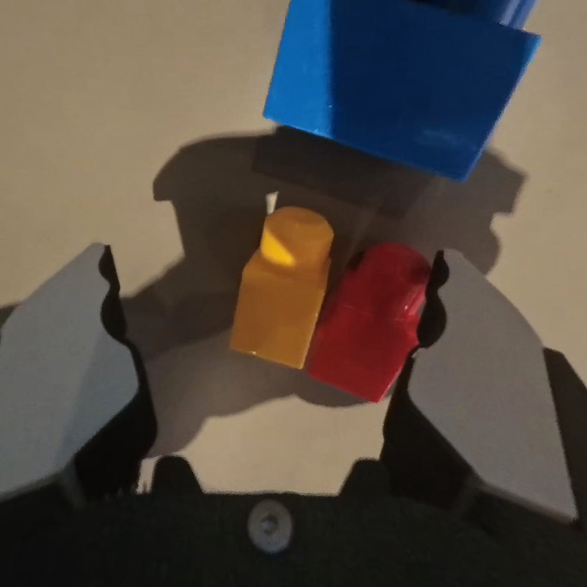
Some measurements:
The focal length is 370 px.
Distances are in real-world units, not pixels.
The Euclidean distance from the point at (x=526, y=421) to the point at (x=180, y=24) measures 0.156 meters.
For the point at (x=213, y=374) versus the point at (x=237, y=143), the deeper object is the point at (x=213, y=374).
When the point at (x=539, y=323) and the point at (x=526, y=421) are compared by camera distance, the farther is the point at (x=539, y=323).
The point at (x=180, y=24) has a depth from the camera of 0.127 meters.
